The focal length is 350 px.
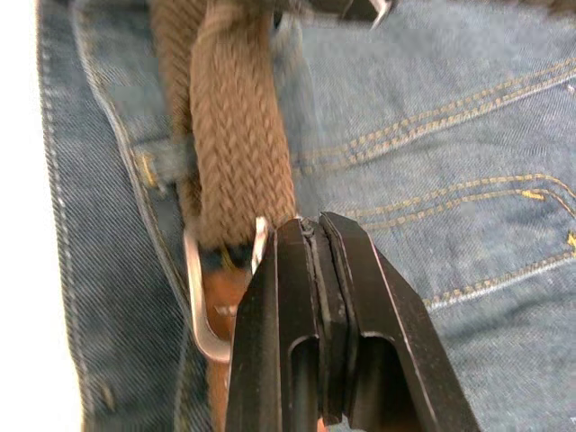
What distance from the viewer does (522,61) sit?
0.595 feet

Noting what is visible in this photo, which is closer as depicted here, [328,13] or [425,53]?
[328,13]

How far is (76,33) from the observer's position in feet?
0.498

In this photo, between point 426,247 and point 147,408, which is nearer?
point 147,408

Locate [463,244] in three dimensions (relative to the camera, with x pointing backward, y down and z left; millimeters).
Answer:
(-140, 12, -69)

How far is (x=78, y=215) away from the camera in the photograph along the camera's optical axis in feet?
0.405

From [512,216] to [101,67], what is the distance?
18.2 centimetres

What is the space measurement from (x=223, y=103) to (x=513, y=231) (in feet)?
0.410

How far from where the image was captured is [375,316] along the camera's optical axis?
60 millimetres

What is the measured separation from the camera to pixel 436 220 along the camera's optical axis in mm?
143

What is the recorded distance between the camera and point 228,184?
0.099 metres

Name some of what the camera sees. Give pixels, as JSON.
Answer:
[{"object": "silver buckle", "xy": [195, 301]}]

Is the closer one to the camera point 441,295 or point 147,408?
point 147,408

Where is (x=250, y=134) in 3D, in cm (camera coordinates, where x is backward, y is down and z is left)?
(-10.2, -2.3, 1.1)

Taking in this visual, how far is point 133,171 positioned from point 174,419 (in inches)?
3.28

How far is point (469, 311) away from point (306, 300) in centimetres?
9.8

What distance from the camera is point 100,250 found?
0.120 m

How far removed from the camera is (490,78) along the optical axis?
17.2 centimetres
